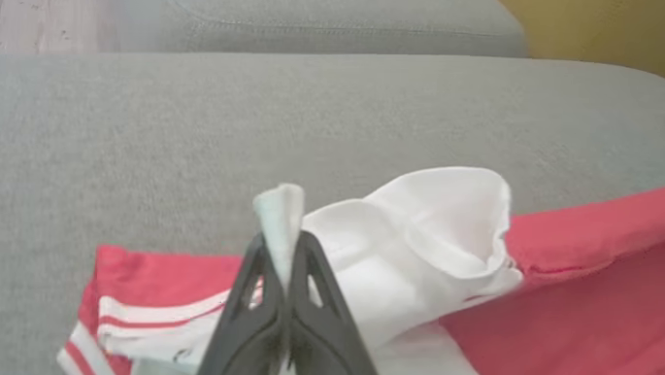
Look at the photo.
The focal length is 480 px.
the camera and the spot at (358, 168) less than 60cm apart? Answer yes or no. yes
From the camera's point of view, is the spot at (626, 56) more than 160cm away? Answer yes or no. no
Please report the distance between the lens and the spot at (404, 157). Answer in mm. Somewhere near 316mm.
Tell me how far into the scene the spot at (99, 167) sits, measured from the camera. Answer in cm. Close to 24.6cm.
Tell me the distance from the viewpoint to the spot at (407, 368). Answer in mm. Roughly 188mm from the viewpoint.
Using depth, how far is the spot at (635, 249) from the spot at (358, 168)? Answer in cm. Roughly 14.8cm.
